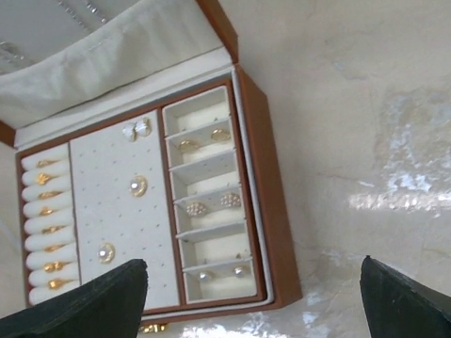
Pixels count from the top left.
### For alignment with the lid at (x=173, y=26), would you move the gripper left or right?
Left.

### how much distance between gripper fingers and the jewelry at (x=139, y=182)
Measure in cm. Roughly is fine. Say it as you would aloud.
Sixteen centimetres.

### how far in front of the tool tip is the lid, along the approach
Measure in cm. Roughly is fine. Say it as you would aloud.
Eighteen centimetres.

